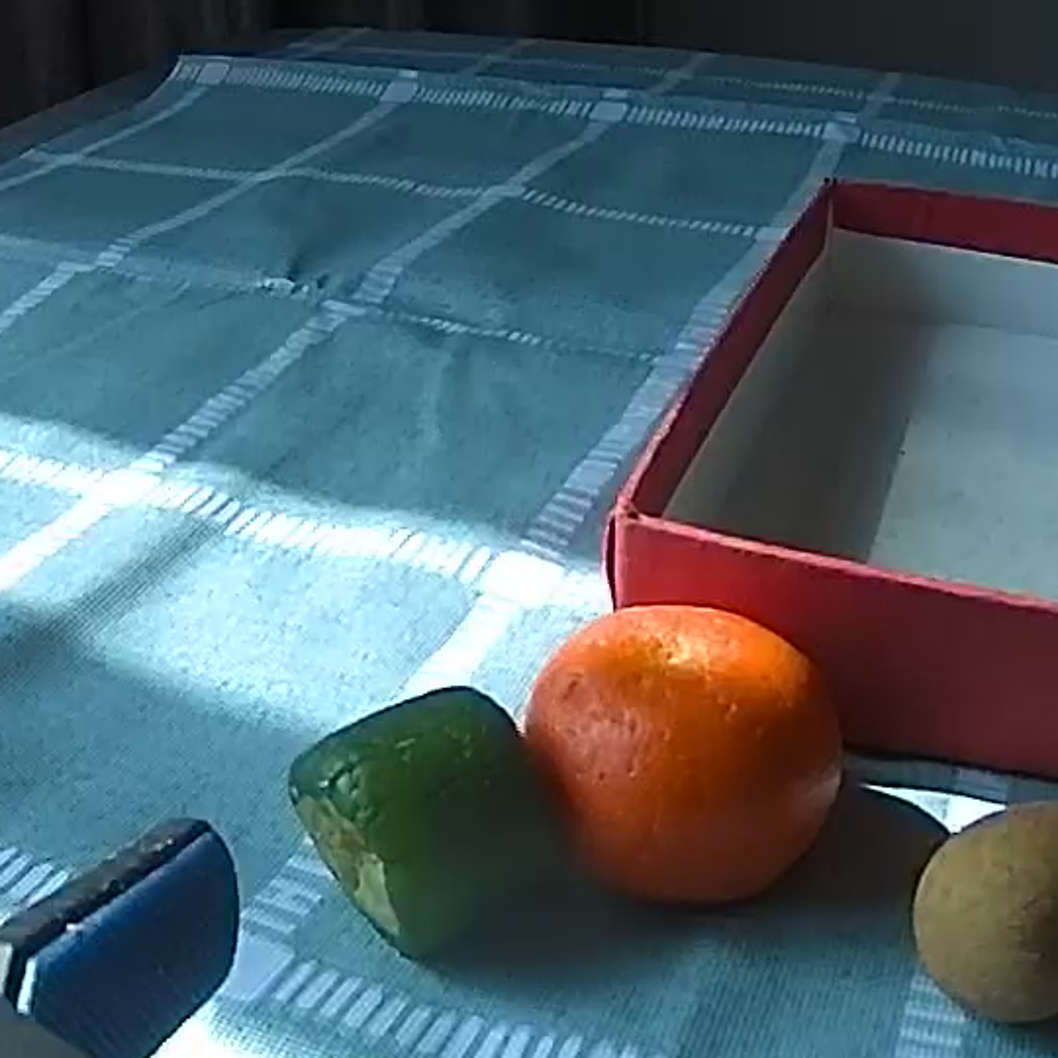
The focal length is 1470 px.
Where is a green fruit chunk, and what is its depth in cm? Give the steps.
Location: (424, 804)
Edge pixels: (373, 714), (487, 913)
Size in the image = √((487 - 373)² + (913 - 714)²) = 229 px
Real size ≈ 3.0 cm
Depth = focal length · real size / size in the image = 1470 · 3.0 / 229 = 19.3 cm
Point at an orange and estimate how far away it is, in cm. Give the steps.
Location: (684, 741)
Edge pixels: (624, 609), (759, 890)
Size in the image = √((759 - 624)² + (890 - 609)²) = 312 px
Real size ≈ 4.3 cm
Depth = focal length · real size / size in the image = 1470 · 4.3 / 312 = 20.3 cm
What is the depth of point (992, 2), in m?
1.242
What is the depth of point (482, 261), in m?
0.407
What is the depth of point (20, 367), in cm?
33.7
